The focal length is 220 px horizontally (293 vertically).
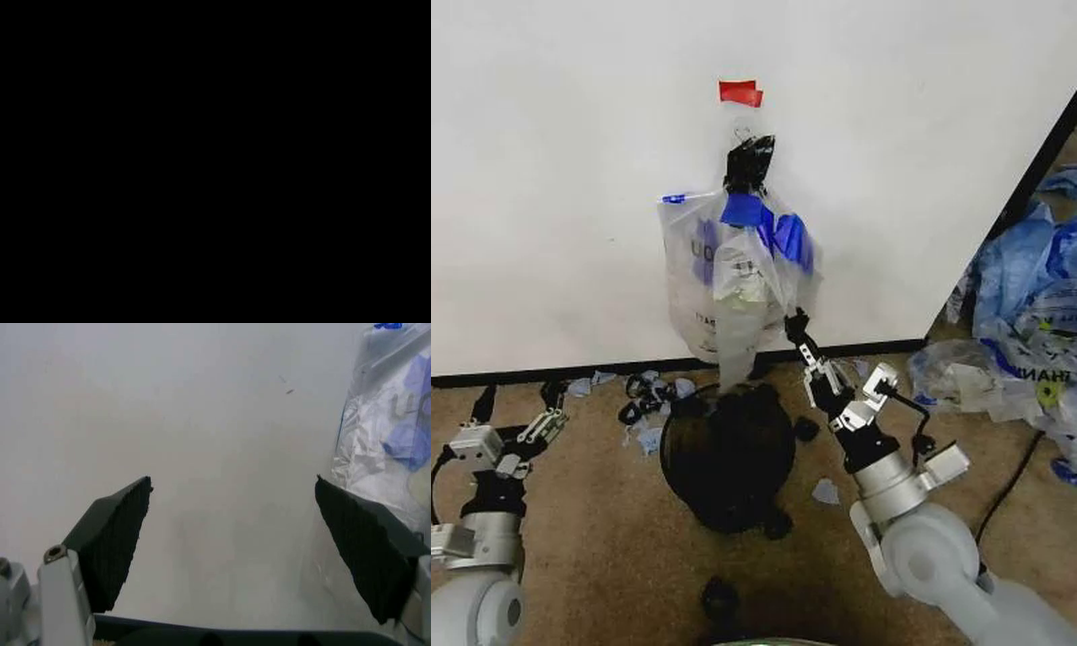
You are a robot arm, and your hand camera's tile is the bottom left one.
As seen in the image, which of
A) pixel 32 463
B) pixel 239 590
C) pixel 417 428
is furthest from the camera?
pixel 239 590

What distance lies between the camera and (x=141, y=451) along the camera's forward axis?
36.3 centimetres

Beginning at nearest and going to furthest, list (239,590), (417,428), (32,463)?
1. (417,428)
2. (32,463)
3. (239,590)

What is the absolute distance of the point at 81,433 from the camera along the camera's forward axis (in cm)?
35.2

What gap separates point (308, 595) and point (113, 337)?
1.631 feet

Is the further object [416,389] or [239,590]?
[239,590]

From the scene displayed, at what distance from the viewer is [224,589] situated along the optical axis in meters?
0.447

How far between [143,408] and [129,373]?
0.137 feet

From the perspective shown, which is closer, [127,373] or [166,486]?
[127,373]

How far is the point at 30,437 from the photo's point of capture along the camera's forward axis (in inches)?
13.81

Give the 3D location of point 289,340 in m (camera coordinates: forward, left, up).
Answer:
(0.321, -0.111, 0.162)

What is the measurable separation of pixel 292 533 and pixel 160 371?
1.030ft

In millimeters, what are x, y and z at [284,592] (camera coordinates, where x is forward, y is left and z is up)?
(451, -146, -166)

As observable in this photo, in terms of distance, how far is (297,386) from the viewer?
1.112ft

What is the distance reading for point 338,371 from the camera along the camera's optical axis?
33.3 cm

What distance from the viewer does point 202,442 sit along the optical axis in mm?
362

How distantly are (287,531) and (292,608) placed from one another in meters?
0.144

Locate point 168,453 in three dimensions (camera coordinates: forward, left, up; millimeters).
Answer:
(365, 76, 42)

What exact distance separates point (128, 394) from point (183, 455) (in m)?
0.110

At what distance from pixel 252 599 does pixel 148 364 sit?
38.4cm

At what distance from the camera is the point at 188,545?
416 mm

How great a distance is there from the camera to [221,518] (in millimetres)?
401

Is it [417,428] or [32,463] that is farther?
[32,463]
